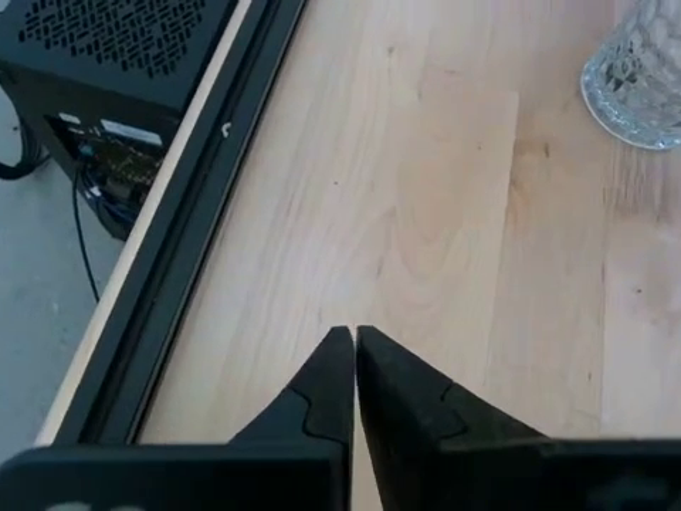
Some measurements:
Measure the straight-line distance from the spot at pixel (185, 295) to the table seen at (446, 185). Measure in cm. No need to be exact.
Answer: Approximately 12cm.
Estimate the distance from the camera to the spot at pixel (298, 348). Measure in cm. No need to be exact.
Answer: Approximately 17cm.
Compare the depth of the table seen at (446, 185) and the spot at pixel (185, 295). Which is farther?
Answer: The table seen at (446, 185).
